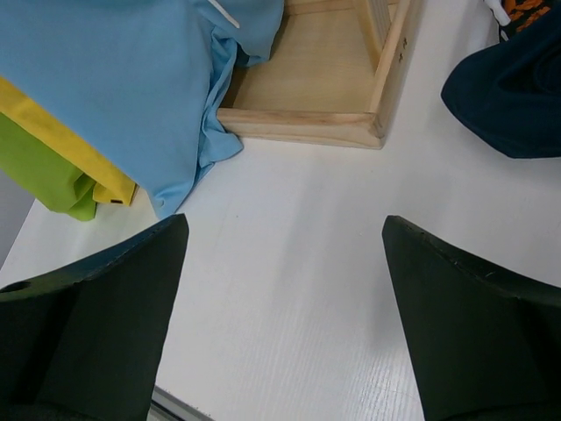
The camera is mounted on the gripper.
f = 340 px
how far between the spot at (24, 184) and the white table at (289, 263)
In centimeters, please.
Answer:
39
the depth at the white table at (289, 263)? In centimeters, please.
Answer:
40
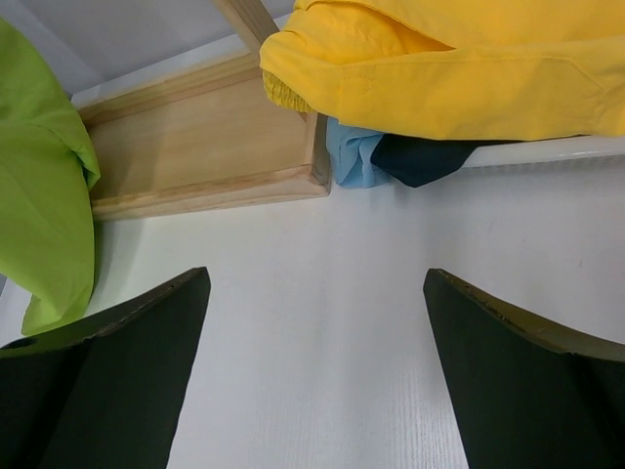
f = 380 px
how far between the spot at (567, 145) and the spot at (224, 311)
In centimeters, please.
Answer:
39
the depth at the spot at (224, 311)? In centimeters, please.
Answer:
48
